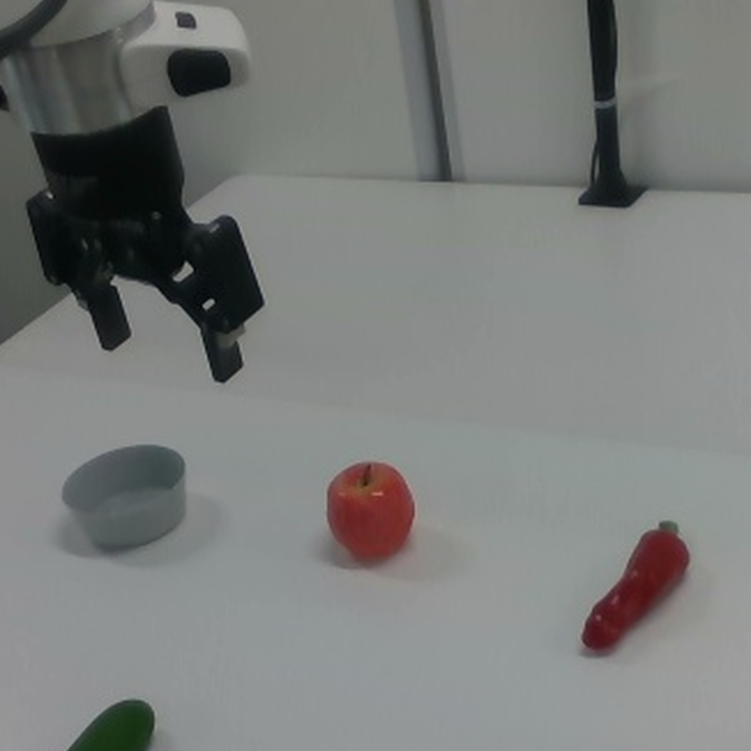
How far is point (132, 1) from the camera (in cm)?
70.9
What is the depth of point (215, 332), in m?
0.814
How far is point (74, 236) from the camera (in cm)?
85.2
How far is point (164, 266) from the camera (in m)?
0.796
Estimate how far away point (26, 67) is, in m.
0.705
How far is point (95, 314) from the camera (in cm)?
86.2
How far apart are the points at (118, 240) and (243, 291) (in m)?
0.078
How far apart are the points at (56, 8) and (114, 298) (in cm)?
23.3
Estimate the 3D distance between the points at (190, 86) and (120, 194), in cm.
7.0
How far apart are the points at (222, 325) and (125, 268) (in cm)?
6.8
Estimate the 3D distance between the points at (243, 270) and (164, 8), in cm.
14.5
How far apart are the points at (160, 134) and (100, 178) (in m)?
0.041
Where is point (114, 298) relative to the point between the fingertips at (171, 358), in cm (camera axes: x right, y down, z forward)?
-3.7, -3.8, 0.7
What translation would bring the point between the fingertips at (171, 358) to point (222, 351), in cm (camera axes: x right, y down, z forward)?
3.7, 0.0, -4.3
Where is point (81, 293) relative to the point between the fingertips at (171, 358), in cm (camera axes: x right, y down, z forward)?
-5.3, -3.8, -1.1
